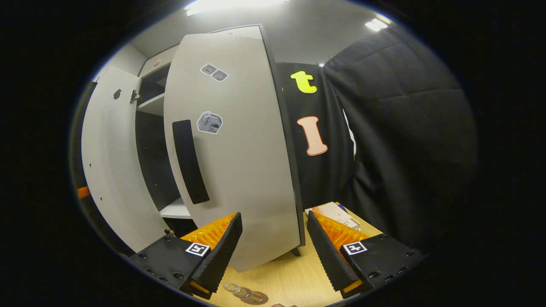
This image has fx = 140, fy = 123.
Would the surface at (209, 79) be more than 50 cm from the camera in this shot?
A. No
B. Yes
A
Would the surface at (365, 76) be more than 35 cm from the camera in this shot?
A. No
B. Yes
B
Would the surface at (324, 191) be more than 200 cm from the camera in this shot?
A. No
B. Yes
A
